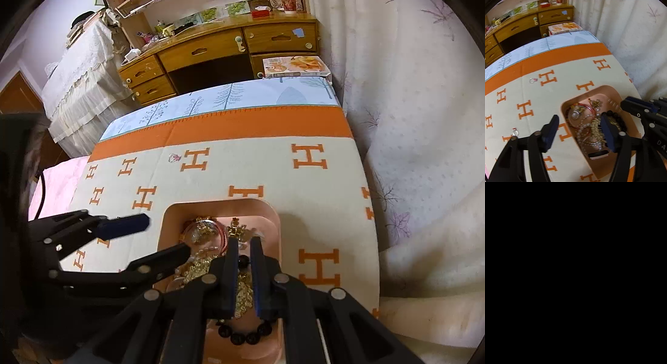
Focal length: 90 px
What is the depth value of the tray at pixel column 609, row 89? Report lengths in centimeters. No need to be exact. 19 cm
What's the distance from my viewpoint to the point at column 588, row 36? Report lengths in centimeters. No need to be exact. 34 cm
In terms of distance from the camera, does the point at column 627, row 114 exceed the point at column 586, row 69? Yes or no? No
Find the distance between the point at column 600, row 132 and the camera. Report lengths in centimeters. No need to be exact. 15 cm
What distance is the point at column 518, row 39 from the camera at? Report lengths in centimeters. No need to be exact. 65 cm
